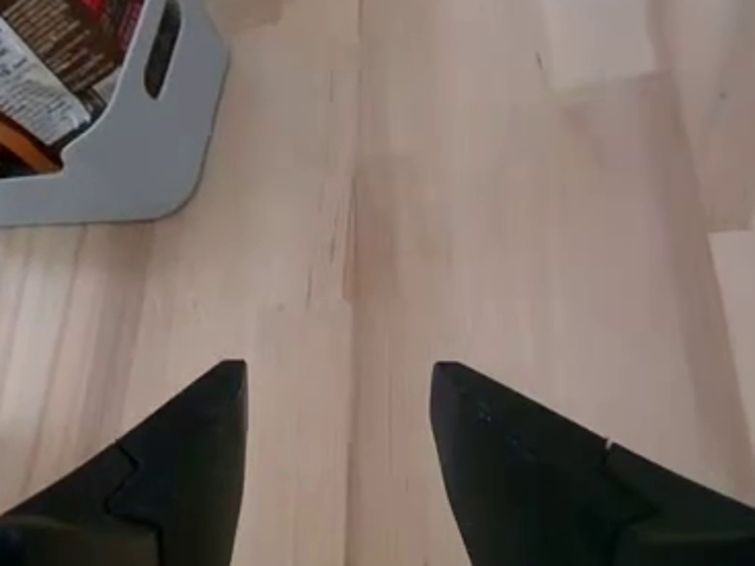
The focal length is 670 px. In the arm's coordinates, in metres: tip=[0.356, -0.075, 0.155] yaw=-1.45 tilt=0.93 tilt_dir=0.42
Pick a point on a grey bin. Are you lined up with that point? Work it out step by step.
Grey bin: at (134, 163)
Where the gripper would land if it went straight down: (478, 539)
Gap right in the picture ≈ -0.126 m
Gap up in the picture ≈ 0.166 m
Picture right, in the arm's axes = (cos(yaw), sin(yaw)) = (cos(-1.45), sin(-1.45)) = (0.121, -0.993)
Picture up, in the arm's axes = (-sin(yaw), cos(yaw)) = (0.993, 0.121)
Move = gap right * picture right + gap up * picture up = -0.126 * (0.121, -0.993) + 0.166 * (0.993, 0.121) = (0.150, 0.145) m
Goal = tip + move = (0.356, -0.075) + (0.150, 0.145) = (0.506, 0.070) m
Distance to move = sqrt(0.150^2 + 0.145^2) = 0.209 m
Lined up (within 0.02 m)? 0.209 >= 0.02, so no
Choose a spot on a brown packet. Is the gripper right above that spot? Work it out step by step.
Brown packet: at (11, 42)
Where the gripper would land if it went straight down: (478, 539)
Gap right in the picture ≈ -0.164 m
Gap up in the picture ≈ 0.210 m
Picture right, in the arm's axes = (cos(yaw), sin(yaw)) = (cos(-1.45), sin(-1.45)) = (0.121, -0.993)
Picture up, in the arm's axes = (-sin(yaw), cos(yaw)) = (0.993, 0.121)
Move = gap right * picture right + gap up * picture up = -0.164 * (0.121, -0.993) + 0.210 * (0.993, 0.121) = (0.189, 0.188) m
Goal = tip + move = (0.356, -0.075) + (0.189, 0.188) = (0.545, 0.113) m
Distance to move = sqrt(0.189^2 + 0.188^2) = 0.267 m
Lined up (within 0.02 m)? 0.267 >= 0.02, so no
